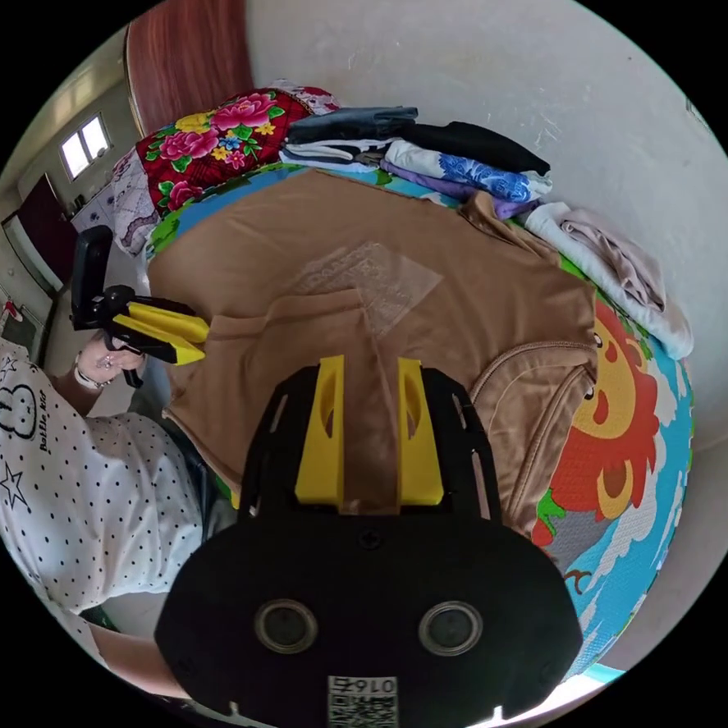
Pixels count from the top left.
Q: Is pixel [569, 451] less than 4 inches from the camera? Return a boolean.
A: false
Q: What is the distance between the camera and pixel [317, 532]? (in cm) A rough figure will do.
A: 5 centimetres
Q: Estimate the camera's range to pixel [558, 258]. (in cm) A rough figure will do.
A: 28 centimetres
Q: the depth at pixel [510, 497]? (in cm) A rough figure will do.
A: 16 centimetres
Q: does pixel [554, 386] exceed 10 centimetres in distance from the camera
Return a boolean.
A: true
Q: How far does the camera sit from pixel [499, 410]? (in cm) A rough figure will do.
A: 21 centimetres
